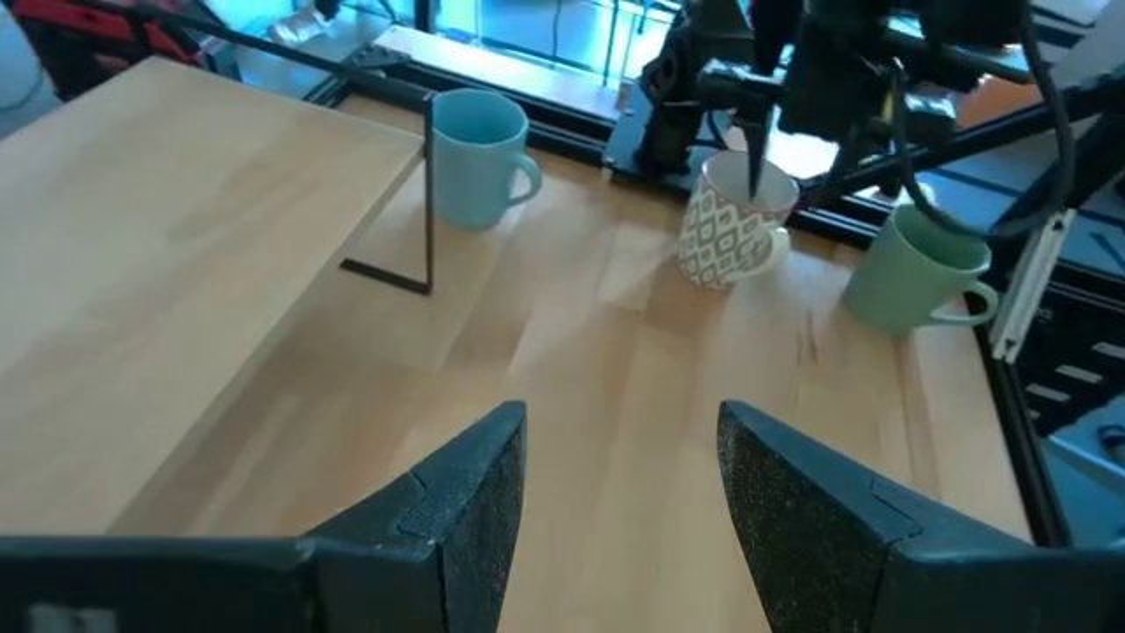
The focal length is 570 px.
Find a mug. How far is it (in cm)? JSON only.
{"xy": [479, 157], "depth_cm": 47.1}
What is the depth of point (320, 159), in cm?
34.4
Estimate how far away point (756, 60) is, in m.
0.537
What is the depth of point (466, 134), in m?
0.527
